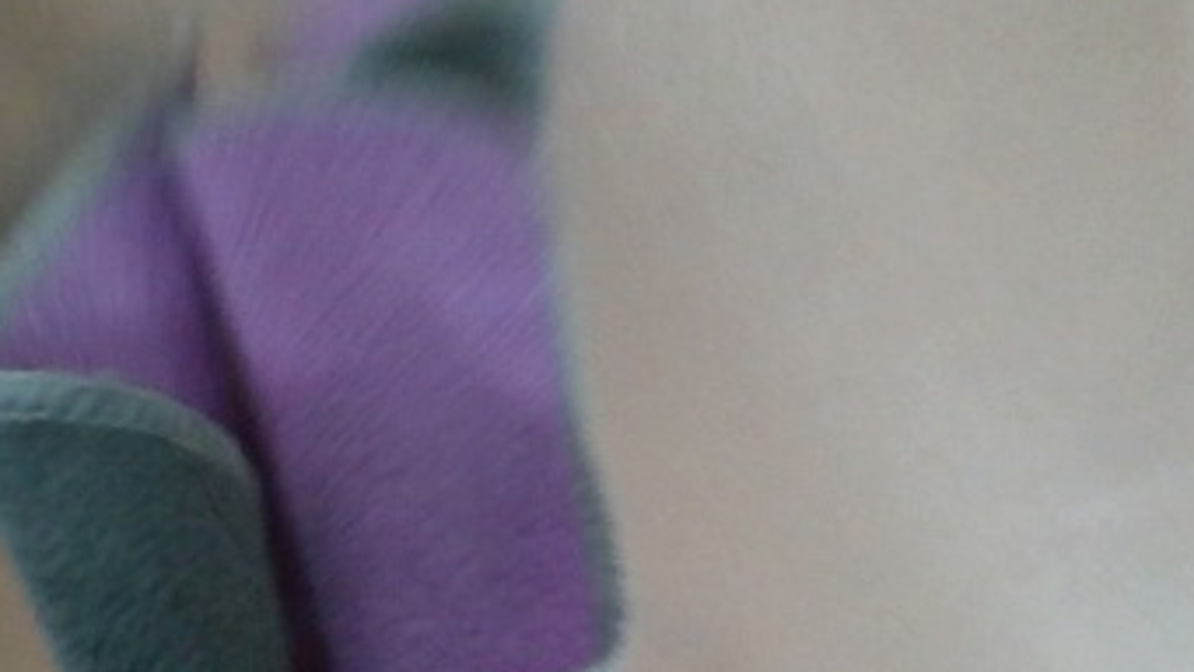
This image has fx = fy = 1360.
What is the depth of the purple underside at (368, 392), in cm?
21.8
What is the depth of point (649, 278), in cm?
53.9
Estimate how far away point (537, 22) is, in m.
0.450
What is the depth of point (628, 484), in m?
0.619
